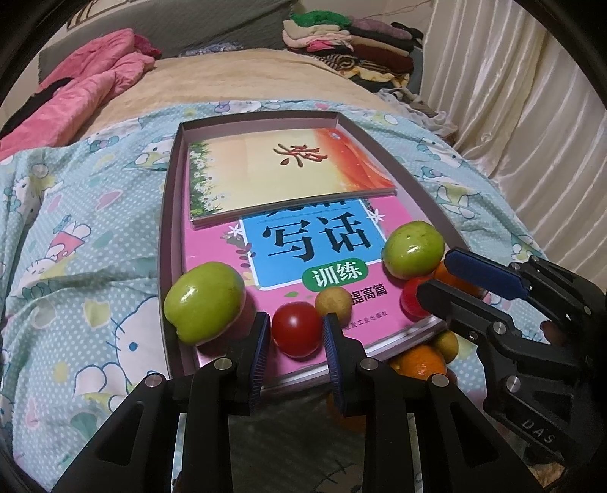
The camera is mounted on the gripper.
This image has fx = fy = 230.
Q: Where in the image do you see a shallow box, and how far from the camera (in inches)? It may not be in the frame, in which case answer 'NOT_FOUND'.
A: (169, 212), 6.1 inches
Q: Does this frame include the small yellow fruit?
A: Yes
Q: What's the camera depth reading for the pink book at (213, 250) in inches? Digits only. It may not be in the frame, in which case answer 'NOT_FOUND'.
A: 6.5
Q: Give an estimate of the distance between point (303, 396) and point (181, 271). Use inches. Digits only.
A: 4.5
